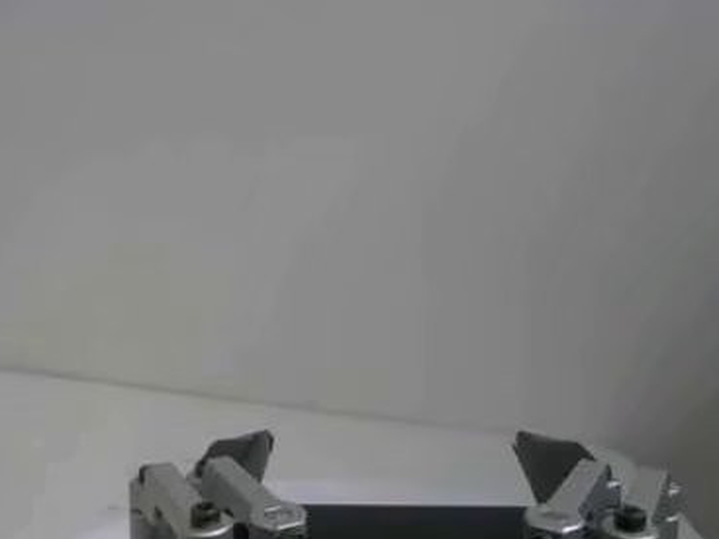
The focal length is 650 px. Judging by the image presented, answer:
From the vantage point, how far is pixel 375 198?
1.792 feet

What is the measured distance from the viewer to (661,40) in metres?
0.516

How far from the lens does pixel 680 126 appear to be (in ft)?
1.728

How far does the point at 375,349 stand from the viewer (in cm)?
56.8

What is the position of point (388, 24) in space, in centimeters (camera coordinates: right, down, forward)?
(2.3, -19.4, 52.2)

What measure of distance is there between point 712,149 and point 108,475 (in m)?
0.517

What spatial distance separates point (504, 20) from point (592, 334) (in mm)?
271

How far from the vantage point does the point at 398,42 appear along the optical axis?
1.721 feet

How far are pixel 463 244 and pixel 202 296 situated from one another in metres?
0.230

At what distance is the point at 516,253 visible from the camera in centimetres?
55.0

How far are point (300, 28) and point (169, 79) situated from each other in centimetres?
11.6

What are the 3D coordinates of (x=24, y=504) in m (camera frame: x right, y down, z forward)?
(-0.189, 0.133, 0.356)

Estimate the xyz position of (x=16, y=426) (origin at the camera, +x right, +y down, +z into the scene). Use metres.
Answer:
(-0.248, 0.114, 0.461)

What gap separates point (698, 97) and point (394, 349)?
32.3 centimetres

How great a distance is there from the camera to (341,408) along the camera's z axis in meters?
0.574

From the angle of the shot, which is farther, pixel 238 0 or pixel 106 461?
pixel 238 0

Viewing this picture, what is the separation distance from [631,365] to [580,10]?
0.299 meters

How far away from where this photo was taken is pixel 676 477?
0.582 meters

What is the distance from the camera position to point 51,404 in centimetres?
50.6

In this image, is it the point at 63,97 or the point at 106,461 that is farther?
the point at 63,97

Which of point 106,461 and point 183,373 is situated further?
point 183,373
